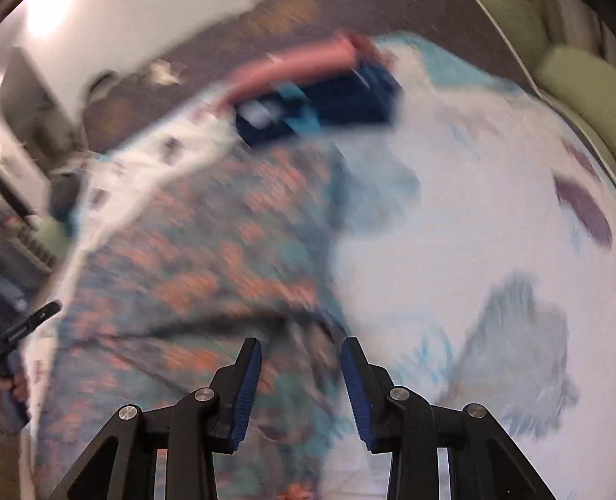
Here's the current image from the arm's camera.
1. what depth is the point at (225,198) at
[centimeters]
27.2 centimeters.
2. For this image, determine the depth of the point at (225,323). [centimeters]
16.2 centimeters.
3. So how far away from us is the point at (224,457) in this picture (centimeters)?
10.6 centimeters.
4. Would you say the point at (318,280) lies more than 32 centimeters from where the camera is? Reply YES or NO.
NO.
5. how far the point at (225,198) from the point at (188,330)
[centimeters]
15.2 centimeters.
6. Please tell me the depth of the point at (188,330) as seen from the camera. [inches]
6.7 inches.
